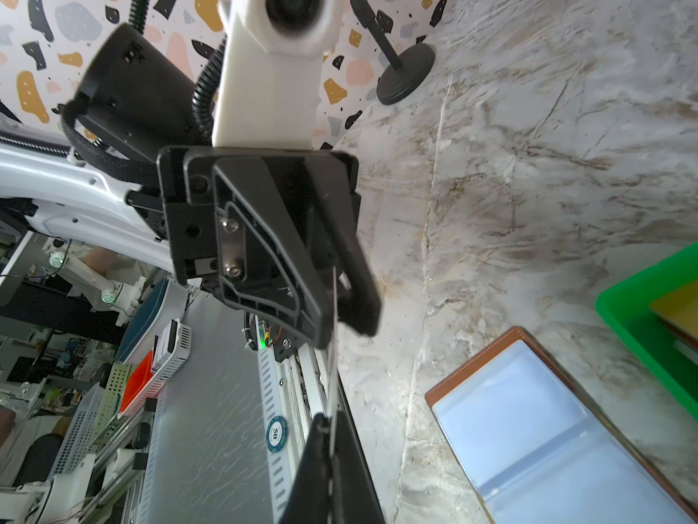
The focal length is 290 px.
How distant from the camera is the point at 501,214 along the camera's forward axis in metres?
0.318

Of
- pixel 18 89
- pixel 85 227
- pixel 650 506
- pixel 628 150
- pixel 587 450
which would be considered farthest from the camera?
pixel 18 89

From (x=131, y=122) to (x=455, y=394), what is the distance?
306 mm

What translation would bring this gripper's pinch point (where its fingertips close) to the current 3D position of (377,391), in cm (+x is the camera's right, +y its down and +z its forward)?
(3.5, 8.1, 22.8)

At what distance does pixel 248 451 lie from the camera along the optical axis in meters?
0.407

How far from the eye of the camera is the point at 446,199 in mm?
372

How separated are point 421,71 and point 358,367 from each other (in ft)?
1.504

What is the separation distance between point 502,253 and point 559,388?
119 mm

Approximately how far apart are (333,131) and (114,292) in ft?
3.478

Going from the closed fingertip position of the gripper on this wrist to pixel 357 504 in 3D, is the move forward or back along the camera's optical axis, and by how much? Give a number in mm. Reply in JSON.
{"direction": "back", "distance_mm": 34}

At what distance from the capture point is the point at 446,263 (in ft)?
1.094

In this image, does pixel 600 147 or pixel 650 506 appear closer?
pixel 650 506

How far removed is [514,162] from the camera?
332 mm

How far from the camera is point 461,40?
48.8 centimetres

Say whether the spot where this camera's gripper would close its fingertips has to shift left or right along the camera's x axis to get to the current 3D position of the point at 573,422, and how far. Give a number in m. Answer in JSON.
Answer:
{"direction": "right", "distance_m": 0.161}

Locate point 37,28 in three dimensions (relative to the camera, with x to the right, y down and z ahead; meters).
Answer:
(-0.498, -0.347, 0.433)

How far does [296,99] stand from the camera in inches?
5.43

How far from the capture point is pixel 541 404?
0.758 feet

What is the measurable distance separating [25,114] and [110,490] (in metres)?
0.708

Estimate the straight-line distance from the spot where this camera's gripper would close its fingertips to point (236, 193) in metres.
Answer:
0.085

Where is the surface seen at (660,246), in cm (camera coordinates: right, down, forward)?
(22.5, -1.1, 22.8)

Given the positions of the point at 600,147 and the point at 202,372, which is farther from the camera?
the point at 202,372

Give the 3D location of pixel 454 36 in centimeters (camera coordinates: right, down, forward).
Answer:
(17.6, -35.5, 50.5)

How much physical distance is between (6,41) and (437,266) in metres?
0.728

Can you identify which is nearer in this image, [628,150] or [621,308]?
[621,308]

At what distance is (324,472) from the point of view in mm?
69

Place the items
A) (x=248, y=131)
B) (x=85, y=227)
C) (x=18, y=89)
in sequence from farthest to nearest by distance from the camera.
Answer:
1. (x=18, y=89)
2. (x=85, y=227)
3. (x=248, y=131)
